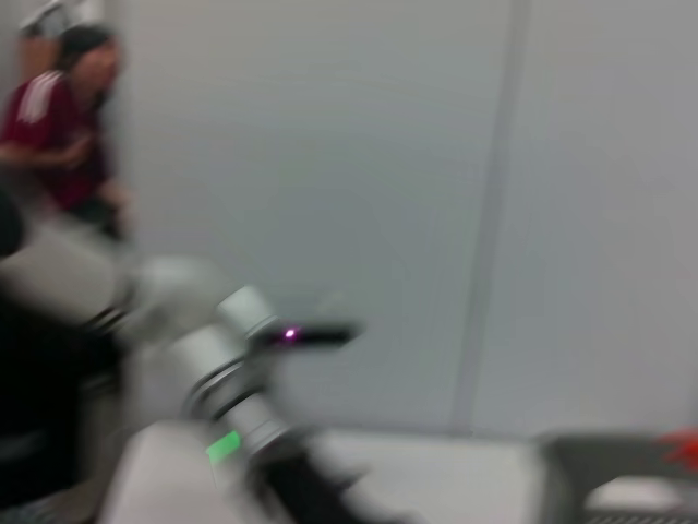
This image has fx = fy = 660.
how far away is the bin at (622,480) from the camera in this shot 47.5 centimeters.
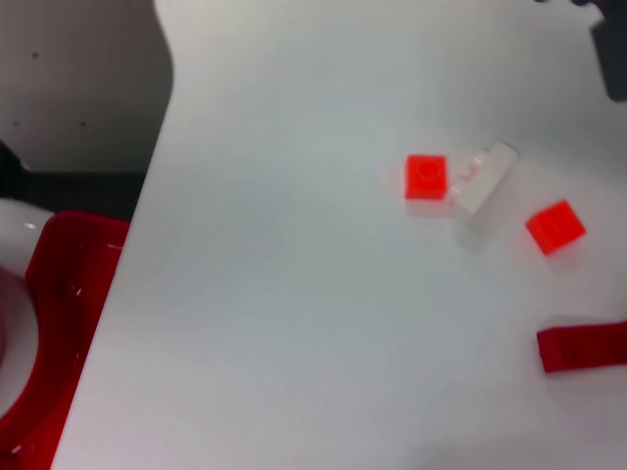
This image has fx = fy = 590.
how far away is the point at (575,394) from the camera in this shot 22.1 centimeters.
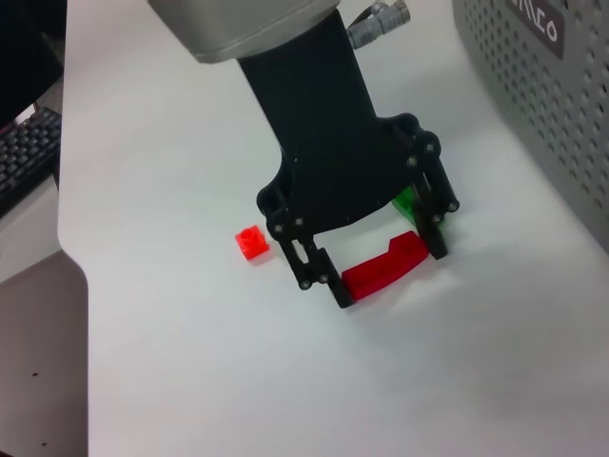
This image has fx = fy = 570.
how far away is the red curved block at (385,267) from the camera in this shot 30.9 centimeters.
